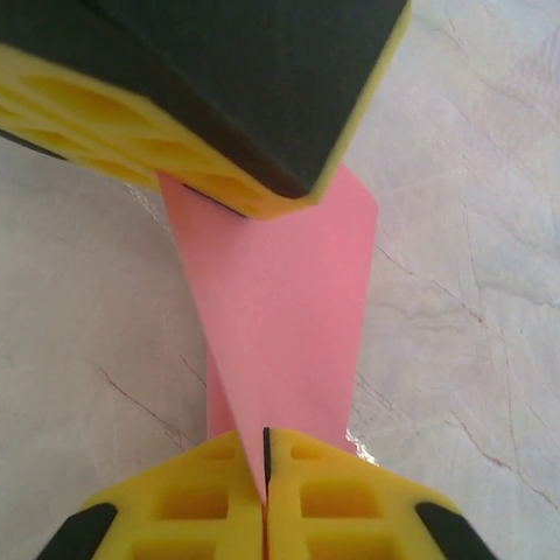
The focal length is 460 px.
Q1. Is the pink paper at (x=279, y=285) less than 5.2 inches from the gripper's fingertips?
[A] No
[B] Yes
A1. B

